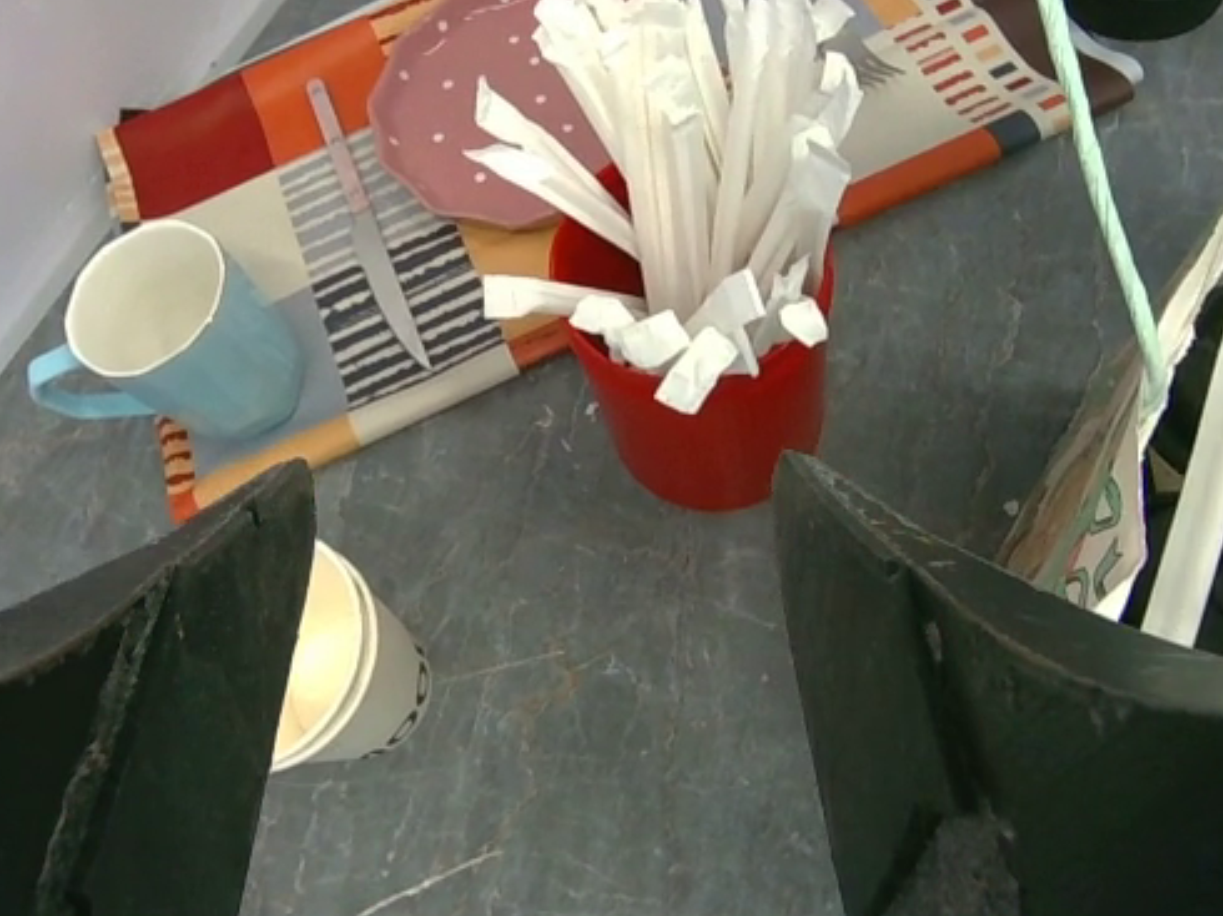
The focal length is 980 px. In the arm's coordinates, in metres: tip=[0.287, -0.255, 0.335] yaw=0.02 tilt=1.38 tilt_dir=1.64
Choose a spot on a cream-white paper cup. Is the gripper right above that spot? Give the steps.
Cream-white paper cup: pixel (358, 690)
Where the gripper would land: (728, 738)
Error right in the image ≈ -0.123 m
Error up in the image ≈ 0.006 m
Image right, in the arm's axes = (cos(yaw), sin(yaw)) = (cos(0.02), sin(0.02)) = (1.000, 0.020)
Image up, in the arm's axes = (-sin(yaw), cos(yaw)) = (-0.020, 1.000)
Move = error right × image right + error up × image up = -0.123 × (1.000, 0.020) + 0.006 × (-0.020, 1.000) = (-0.123, 0.004) m
New position = tip + move = (0.287, -0.255) + (-0.123, 0.004) = (0.164, -0.251) m
Length of the move = √((-0.123)² + 0.004²) = 0.123 m
Lined up (within 0.02 m)? 0.123 ≥ 0.02, so no
